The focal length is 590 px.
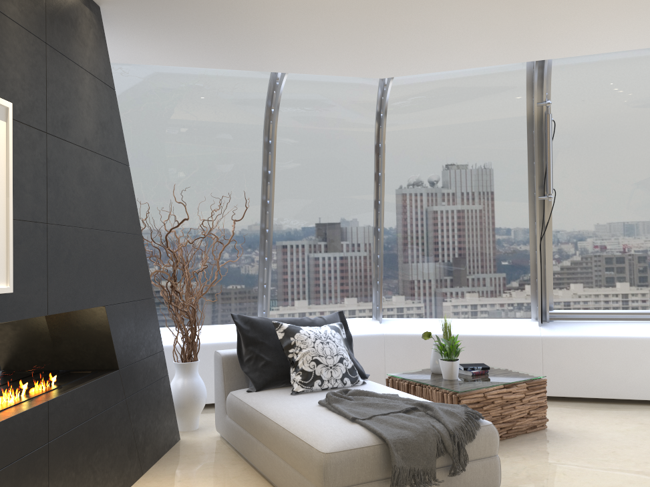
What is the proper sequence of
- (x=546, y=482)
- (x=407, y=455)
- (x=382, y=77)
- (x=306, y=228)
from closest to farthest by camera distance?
(x=407, y=455) → (x=546, y=482) → (x=382, y=77) → (x=306, y=228)

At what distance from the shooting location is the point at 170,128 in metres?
5.62

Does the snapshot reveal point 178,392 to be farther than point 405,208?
No

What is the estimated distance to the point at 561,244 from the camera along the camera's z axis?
234 inches

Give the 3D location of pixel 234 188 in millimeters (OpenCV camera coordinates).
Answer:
(-901, -548, 5923)

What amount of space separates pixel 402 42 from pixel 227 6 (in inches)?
50.5

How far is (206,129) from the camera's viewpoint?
18.7 ft

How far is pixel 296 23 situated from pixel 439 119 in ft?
8.45

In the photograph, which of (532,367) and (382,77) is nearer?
(382,77)

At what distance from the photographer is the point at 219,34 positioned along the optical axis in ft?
12.8

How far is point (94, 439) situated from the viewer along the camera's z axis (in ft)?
10.7

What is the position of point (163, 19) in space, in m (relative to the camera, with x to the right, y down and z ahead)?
(-0.99, -1.38, 3.64)

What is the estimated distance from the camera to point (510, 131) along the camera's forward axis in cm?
581

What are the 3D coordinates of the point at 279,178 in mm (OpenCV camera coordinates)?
(-461, -658, 6017)

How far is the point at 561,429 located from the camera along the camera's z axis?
4762mm

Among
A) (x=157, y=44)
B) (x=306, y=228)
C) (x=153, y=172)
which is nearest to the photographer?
(x=157, y=44)

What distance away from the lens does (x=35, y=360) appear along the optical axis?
337 centimetres

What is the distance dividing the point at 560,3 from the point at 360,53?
4.55 feet

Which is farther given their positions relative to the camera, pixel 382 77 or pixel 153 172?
pixel 153 172

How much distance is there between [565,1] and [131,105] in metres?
3.75

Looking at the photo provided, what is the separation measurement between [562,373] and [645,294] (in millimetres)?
1184

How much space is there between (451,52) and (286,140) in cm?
210

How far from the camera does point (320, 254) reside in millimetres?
6343
